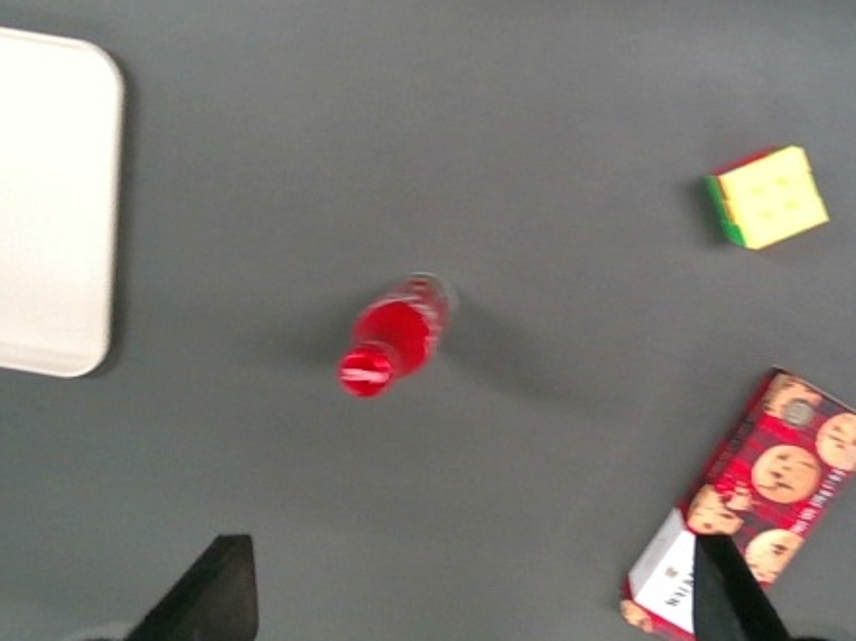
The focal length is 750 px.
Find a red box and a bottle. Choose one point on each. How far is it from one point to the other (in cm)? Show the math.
Red box: pixel (798, 445), depth ~ 56.7 cm
Bottle: pixel (399, 331), depth ~ 46.2 cm
Gap across the image ~ 30.3 cm
Depth gap = 56.7 - 46.2 = 10.5 cm
Straight-line distance = sqrt(gap across the image**2 + depth gap**2) = sqrt(30.3**2 + 10.5**2) = 32.1 cm
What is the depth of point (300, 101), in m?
0.570
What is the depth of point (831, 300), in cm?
58.5
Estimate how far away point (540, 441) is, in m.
0.616
